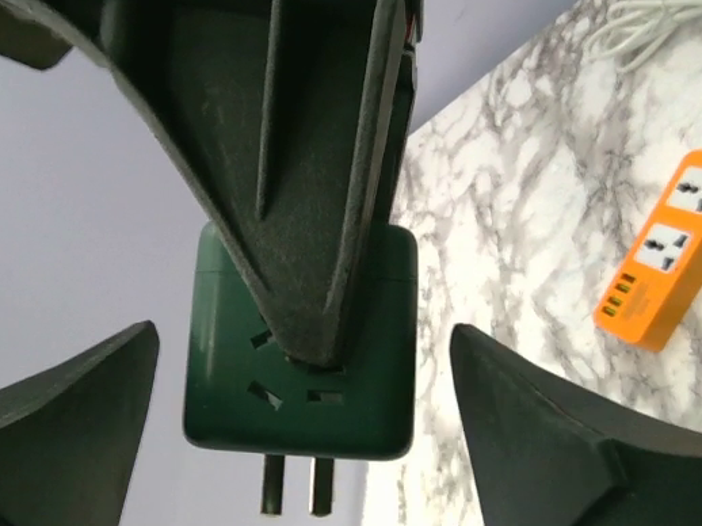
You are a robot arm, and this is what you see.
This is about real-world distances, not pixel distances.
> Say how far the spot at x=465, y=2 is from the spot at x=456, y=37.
Around 5.7 centimeters
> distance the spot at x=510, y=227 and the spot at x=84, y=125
Around 53.6 centimeters
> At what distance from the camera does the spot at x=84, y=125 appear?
Around 65.0 centimeters
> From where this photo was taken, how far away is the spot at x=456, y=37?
Around 75.0 centimeters
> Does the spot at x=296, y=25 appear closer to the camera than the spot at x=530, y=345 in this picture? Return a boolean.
True
